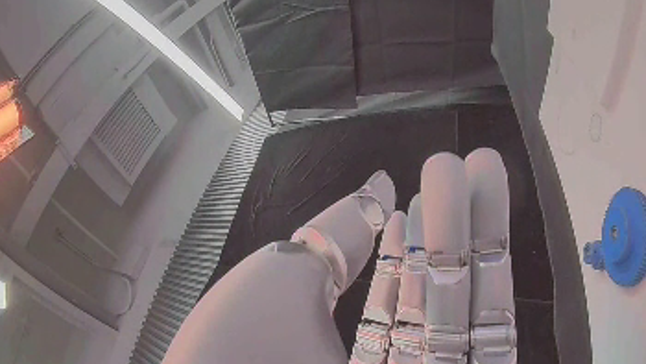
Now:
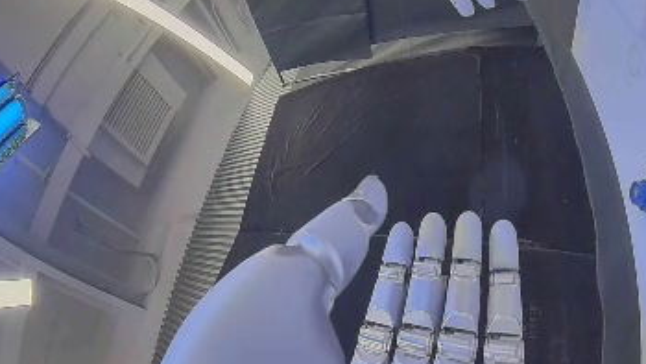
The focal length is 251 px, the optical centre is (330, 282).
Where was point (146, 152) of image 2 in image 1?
[132, 172]
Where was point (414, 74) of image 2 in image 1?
[395, 127]
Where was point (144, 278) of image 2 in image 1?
[119, 298]
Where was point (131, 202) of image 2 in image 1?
[113, 219]
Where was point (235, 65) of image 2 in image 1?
[226, 99]
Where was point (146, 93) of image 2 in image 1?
[138, 113]
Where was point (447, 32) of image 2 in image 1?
[428, 89]
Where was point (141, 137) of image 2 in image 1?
[128, 156]
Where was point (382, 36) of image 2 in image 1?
[368, 89]
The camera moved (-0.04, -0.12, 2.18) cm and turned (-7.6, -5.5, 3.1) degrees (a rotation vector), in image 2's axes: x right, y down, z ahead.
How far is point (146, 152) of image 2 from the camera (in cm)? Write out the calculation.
In image 1: (132, 172)
Lens distortion: too large to triangulate
Depth by eye ≈ 154.1 cm
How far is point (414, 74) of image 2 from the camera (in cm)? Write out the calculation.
In image 1: (395, 127)
Lens distortion: too large to triangulate
Depth by eye ≈ 96.4 cm
